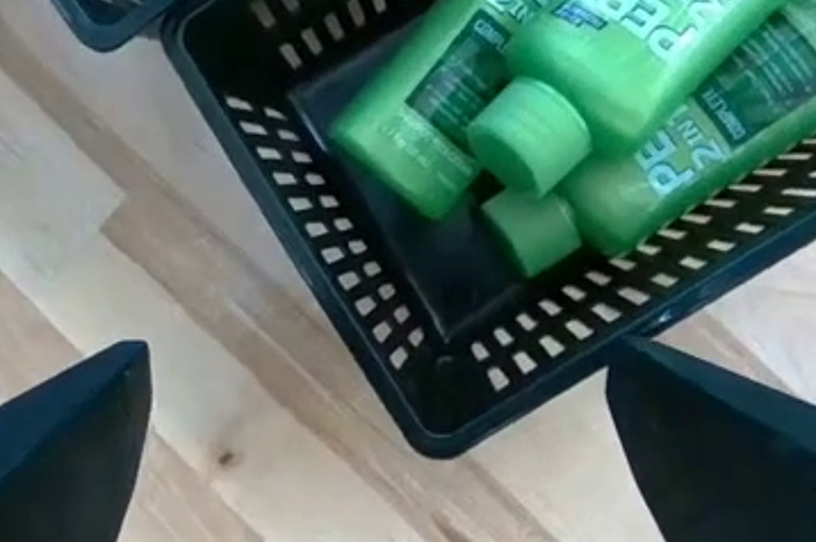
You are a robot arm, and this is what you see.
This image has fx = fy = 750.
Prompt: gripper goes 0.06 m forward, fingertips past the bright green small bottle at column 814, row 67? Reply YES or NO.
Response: NO

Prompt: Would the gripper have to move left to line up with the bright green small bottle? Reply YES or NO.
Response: NO

